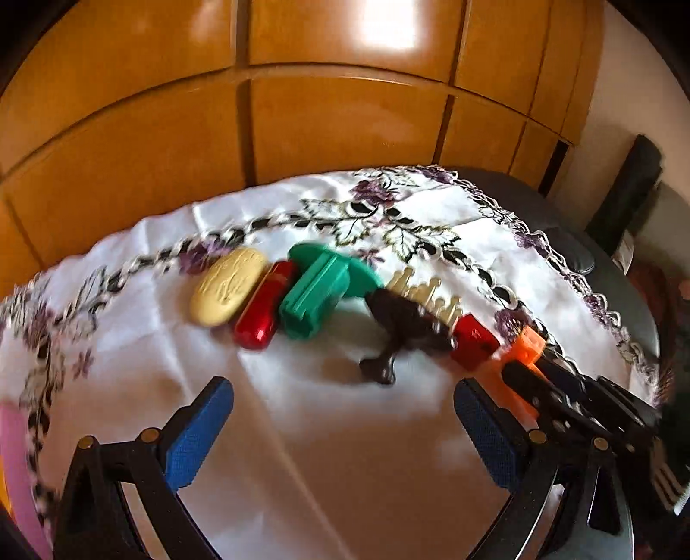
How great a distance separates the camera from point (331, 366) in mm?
164

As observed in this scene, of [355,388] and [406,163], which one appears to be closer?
[355,388]

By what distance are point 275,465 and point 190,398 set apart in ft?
0.215

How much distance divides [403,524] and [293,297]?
0.147m

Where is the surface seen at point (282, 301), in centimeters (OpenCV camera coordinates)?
(-3.7, 0.0, 15.7)

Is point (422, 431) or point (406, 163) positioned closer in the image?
point (422, 431)

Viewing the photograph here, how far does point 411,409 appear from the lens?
0.490 ft

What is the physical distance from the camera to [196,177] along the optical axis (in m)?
0.296

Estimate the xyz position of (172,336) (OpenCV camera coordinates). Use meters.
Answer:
(-0.121, 0.025, 0.160)

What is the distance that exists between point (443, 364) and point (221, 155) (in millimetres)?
360

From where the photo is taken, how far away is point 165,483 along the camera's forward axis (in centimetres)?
4.4

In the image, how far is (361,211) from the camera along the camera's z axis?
281 mm

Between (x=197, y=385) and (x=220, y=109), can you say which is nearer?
(x=197, y=385)

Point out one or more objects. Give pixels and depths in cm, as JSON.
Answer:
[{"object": "red puzzle block", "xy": [474, 342], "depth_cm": 17.0}, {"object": "red capsule", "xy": [264, 310], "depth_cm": 16.3}, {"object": "white embroidered cloth", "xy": [327, 430], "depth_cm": 13.5}, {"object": "dark brown comb-like toy", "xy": [403, 327], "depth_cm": 14.1}]

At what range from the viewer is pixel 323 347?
0.566 feet

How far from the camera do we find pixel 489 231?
0.958 feet

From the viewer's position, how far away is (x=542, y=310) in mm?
214

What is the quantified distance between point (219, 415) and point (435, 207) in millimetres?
321
